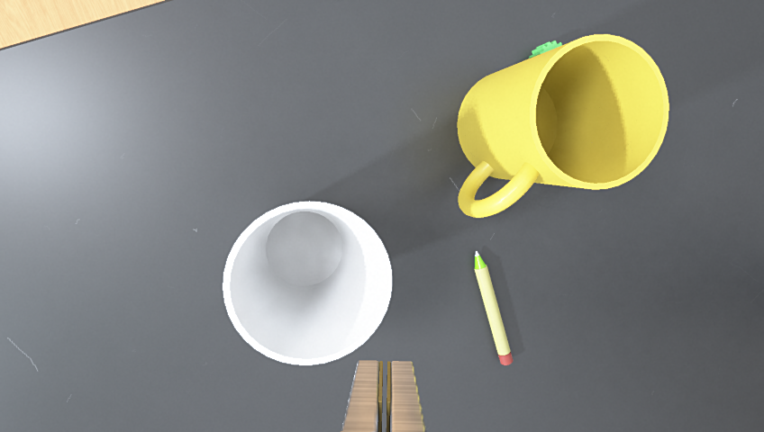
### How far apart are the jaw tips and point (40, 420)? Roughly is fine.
~30 cm

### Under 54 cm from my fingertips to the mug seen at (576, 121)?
yes

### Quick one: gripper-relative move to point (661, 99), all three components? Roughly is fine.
right: 14 cm, up: 6 cm, forward: 15 cm

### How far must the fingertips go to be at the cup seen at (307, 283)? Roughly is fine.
~21 cm

